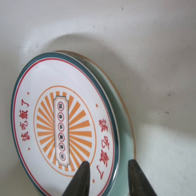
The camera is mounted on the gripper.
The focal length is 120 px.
### how much distance between gripper fingers and the mint plate at pixel (125,140)
In cm, please.
2.8

